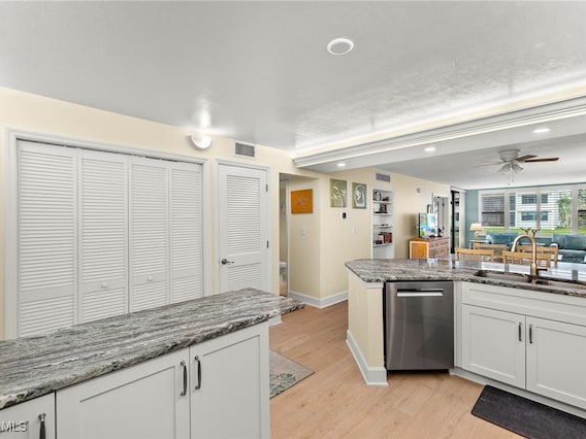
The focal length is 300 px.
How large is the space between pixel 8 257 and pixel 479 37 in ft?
11.2

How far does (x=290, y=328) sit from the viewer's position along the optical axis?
385cm

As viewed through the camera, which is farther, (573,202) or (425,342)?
(573,202)

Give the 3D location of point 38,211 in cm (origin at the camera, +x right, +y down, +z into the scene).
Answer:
(-202, -6, 229)

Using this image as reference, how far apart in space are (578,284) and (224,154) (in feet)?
11.5

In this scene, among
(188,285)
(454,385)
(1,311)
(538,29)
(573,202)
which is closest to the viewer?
(538,29)

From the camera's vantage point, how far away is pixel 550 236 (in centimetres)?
856

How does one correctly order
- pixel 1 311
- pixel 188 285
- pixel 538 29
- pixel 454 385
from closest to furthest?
pixel 538 29 < pixel 1 311 < pixel 454 385 < pixel 188 285

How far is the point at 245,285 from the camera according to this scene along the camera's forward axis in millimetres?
3724

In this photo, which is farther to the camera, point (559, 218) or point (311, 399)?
point (559, 218)

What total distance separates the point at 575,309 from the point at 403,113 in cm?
203

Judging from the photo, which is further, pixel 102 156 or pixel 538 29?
pixel 102 156

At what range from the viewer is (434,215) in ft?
25.0

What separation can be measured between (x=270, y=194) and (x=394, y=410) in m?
2.77

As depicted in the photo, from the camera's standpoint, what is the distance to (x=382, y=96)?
2459 millimetres

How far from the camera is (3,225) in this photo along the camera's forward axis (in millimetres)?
2109

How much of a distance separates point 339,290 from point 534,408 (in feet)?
10.0

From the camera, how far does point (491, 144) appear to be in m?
2.91

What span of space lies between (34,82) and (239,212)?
2.19 m

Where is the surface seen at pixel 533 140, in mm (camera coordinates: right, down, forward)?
(2304, -757, 2888)

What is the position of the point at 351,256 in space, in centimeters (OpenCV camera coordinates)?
(104, 66, 534)

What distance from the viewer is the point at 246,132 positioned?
3.34 metres

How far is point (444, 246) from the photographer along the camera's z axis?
24.3 ft
